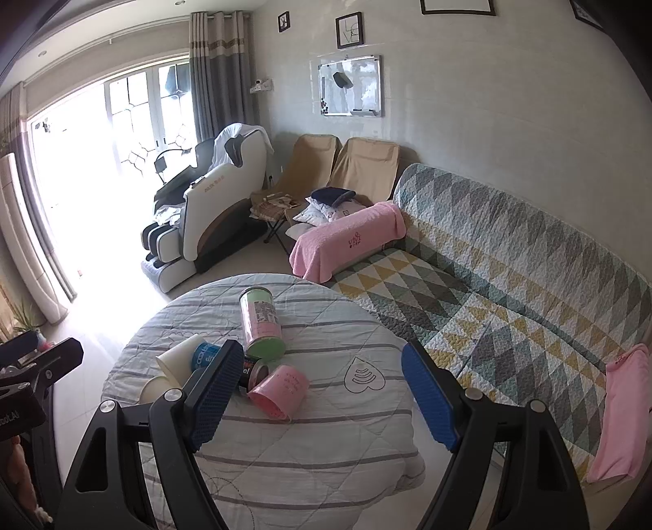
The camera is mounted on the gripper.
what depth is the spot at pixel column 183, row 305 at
51.4 centimeters
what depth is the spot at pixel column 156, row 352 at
40.8 centimeters
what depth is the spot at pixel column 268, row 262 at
191.4 centimeters
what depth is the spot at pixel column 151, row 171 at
206.2 centimeters
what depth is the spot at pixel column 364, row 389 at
35.1 centimeters
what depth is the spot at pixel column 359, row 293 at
101.7 centimeters
